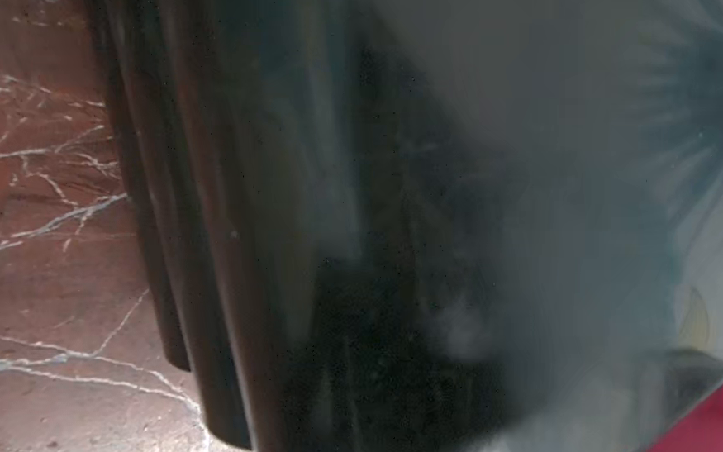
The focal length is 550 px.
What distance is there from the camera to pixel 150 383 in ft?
0.833

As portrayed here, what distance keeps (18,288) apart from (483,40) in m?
0.205

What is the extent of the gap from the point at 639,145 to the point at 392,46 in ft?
0.207

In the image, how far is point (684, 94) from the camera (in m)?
0.119

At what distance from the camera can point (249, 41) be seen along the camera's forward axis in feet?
0.292

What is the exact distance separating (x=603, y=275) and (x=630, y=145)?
0.089ft

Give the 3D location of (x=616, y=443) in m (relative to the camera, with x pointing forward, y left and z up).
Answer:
(0.115, -0.056, -0.044)

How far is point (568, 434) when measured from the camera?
10.7cm

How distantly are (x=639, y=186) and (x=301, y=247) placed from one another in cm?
7.5

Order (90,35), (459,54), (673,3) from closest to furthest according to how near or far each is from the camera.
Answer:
(459,54), (673,3), (90,35)

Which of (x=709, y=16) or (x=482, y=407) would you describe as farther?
(x=709, y=16)

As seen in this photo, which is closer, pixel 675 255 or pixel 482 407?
pixel 482 407

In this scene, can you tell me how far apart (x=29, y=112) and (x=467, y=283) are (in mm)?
194

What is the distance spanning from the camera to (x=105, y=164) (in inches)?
9.28

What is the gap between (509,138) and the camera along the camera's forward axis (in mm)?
96

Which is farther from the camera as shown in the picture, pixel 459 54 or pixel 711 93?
pixel 711 93

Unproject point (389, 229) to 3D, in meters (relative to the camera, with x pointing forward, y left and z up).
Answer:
(0.089, -0.005, 0.000)

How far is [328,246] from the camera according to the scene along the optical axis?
0.090m

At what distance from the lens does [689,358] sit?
0.127 metres

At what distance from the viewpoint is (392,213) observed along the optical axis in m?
0.089

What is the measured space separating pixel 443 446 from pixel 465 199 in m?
0.039

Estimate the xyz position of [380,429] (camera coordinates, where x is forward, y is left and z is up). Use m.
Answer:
(0.094, -0.004, -0.031)

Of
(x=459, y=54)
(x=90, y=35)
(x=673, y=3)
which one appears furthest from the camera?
(x=90, y=35)
